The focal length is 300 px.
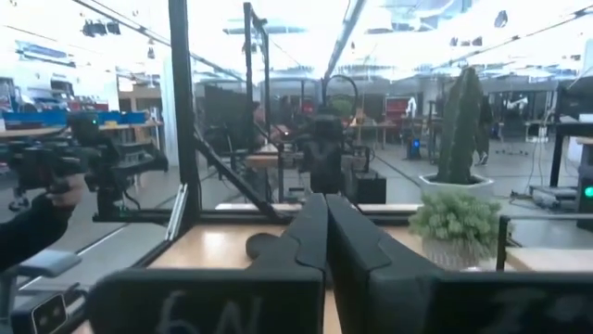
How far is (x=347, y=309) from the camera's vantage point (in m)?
0.075

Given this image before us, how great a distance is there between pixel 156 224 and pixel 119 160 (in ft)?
0.701

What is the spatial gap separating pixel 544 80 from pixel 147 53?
5.414 metres

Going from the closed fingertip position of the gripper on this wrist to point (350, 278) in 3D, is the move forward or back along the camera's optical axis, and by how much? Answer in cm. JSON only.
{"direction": "back", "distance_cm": 3.8}

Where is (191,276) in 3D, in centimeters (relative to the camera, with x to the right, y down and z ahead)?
(-1.2, 1.3, 3.5)

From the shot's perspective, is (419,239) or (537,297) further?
(419,239)

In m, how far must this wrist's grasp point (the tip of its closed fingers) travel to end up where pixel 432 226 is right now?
0.453

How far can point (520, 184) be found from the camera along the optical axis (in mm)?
3569

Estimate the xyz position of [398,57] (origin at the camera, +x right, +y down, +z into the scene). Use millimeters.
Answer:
(1373, -1421, 3957)

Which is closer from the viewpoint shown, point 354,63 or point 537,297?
point 537,297

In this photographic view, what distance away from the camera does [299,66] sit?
4028 mm

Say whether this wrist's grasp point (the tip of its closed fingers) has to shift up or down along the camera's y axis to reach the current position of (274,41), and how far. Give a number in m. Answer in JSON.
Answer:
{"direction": "up", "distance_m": 1.638}

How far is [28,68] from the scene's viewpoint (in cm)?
334.1

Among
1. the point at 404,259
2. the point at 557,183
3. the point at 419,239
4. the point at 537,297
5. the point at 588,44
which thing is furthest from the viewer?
the point at 588,44

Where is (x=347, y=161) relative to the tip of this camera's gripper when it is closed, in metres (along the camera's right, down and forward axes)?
(0.097, -0.025, 0.502)

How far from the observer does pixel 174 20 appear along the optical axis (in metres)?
0.725

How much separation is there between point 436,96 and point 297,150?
3.929 meters

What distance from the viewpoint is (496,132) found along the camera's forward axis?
3.945 m

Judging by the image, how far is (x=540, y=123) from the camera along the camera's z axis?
3825 mm

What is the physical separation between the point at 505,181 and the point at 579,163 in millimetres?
728

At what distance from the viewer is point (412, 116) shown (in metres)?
4.001

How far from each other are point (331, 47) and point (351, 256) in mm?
4240

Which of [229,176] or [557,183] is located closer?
[229,176]

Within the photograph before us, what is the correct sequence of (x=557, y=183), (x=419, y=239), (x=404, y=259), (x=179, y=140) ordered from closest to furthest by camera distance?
1. (x=404, y=259)
2. (x=419, y=239)
3. (x=179, y=140)
4. (x=557, y=183)

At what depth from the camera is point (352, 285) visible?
0.071 meters

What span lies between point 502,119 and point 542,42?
1043 mm

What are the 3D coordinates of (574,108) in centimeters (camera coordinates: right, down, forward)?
(312.9, -63.8, 332.0)
